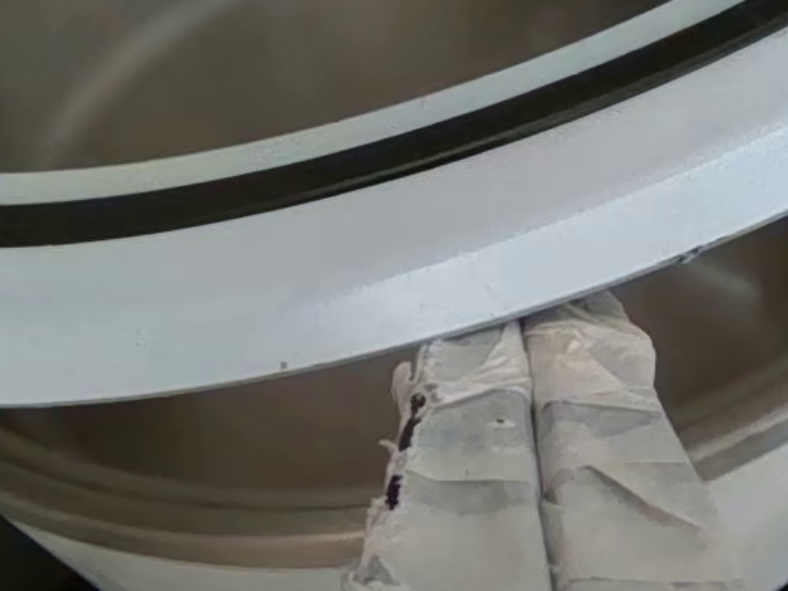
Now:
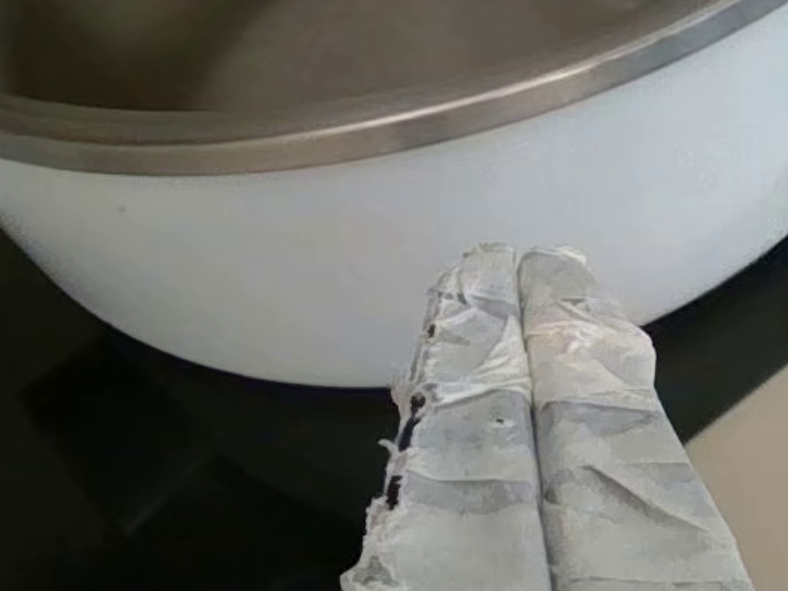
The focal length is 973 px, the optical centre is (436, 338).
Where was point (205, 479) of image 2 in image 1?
out of view
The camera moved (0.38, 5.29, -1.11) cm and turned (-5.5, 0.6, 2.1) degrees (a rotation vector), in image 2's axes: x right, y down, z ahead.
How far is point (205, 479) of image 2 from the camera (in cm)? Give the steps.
In image 1: out of view, so can't triangulate
Depth ≈ 27.1 cm
